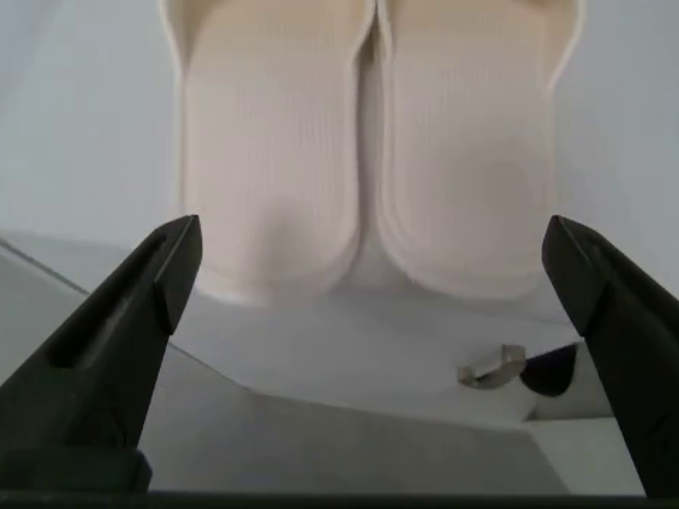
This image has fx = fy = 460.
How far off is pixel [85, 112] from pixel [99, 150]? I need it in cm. About 2.3 cm, straight-line.
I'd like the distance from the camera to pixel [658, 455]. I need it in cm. I'd estimate 8.0 cm.
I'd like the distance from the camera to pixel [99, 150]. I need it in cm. The camera is 20.8 cm from pixel [99, 150].
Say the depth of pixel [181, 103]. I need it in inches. 8.3 in from the camera.
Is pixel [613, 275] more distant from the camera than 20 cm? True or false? false
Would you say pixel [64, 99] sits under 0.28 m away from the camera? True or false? true
